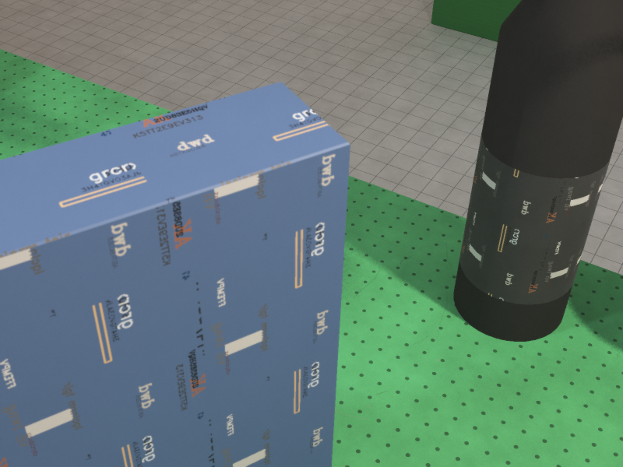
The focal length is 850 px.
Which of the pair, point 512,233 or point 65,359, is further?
point 512,233

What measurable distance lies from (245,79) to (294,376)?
206.8cm

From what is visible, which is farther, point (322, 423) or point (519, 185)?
point (519, 185)

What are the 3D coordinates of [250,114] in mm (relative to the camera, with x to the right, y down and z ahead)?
(-24, -47, 333)

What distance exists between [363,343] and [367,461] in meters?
0.11

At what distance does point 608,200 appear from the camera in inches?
78.19

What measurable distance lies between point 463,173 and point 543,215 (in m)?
1.50

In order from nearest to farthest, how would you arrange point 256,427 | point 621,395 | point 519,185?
1. point 256,427
2. point 519,185
3. point 621,395

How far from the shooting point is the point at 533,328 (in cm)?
64.3

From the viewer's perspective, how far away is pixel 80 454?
0.34 metres

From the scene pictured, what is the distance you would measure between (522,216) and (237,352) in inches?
11.34

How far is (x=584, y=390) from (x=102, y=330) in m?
0.42

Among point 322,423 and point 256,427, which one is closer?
point 256,427

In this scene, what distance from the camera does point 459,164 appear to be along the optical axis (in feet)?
6.84

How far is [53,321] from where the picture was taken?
0.963ft

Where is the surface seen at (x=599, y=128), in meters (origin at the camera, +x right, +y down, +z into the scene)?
(0.180, -0.066, 0.532)

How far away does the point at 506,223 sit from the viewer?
58.7 centimetres

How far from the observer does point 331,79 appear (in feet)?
7.86

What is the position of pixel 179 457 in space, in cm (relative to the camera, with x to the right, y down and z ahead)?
(-5.9, 9.9, 37.7)

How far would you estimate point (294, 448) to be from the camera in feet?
1.39

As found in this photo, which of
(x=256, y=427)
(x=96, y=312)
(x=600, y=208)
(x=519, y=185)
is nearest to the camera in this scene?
(x=96, y=312)

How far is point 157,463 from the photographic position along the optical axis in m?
0.37

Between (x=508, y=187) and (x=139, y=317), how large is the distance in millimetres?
328
